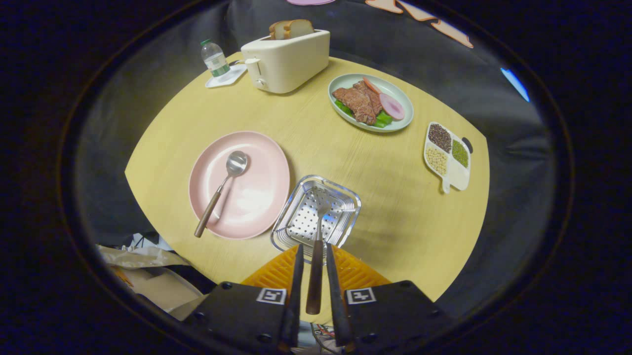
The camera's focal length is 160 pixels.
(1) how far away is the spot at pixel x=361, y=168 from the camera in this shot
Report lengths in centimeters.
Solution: I'd say 29.1 centimeters.
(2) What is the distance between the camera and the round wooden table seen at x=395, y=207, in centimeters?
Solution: It's 27.7 centimeters away.
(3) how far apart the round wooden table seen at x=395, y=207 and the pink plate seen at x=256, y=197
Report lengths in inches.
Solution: Close to 9.9 inches.
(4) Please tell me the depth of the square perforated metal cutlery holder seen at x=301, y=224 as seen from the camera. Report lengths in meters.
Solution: About 0.253 meters.
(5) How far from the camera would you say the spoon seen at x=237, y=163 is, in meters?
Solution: Approximately 0.267 meters.
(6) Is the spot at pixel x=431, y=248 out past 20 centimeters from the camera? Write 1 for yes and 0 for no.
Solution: 1
